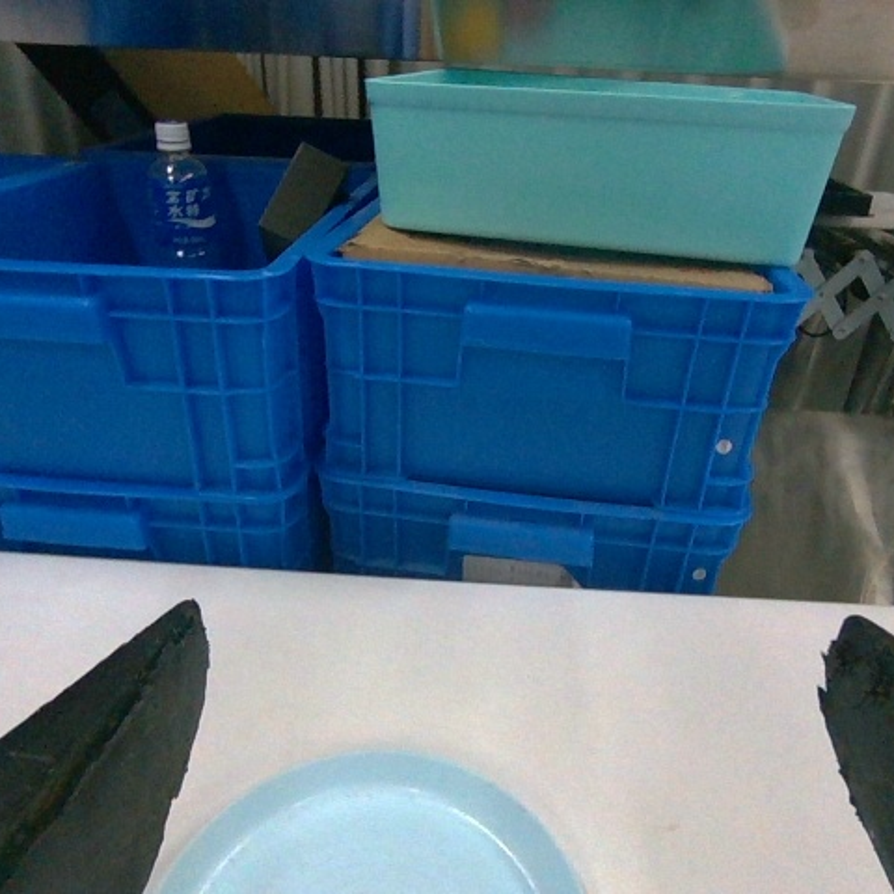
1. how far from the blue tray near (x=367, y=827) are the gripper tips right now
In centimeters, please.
~29.9 cm
